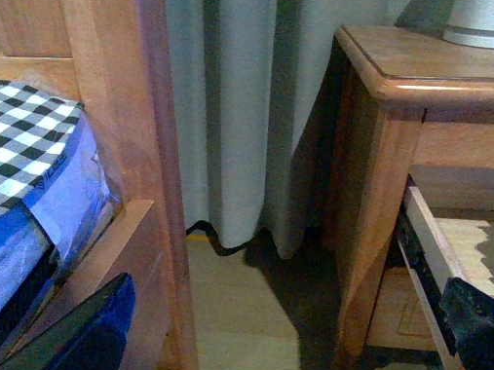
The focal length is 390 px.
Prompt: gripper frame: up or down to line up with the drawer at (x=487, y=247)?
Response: In the gripper's frame, pointing straight at the drawer at (x=487, y=247) requires the gripper to move down.

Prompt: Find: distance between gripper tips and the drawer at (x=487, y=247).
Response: Measured at the fingertips, my distance to the drawer at (x=487, y=247) is 417 mm.

